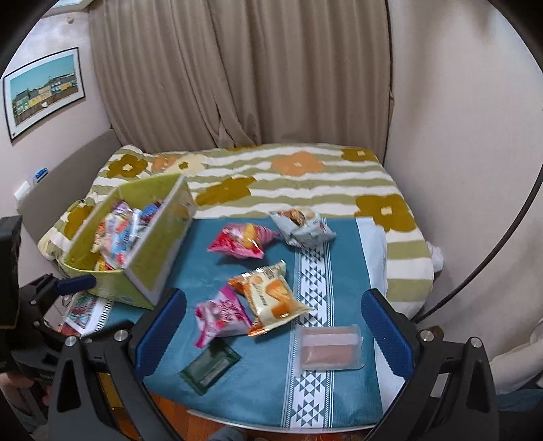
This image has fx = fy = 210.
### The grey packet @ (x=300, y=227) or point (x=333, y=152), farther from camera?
point (x=333, y=152)

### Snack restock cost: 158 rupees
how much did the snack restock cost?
The snack restock cost 158 rupees.

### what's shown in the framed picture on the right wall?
The framed picture is on the left wall, not the right, and it looks like a landscape scene.

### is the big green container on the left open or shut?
Open at the front

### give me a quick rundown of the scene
A table with a blue printed cloth stands in a bedroom, with several packets spread over it and a green container at the left. Behind it are a patterned bed and long curtains. Black gripper parts show along the lower edges of the view.

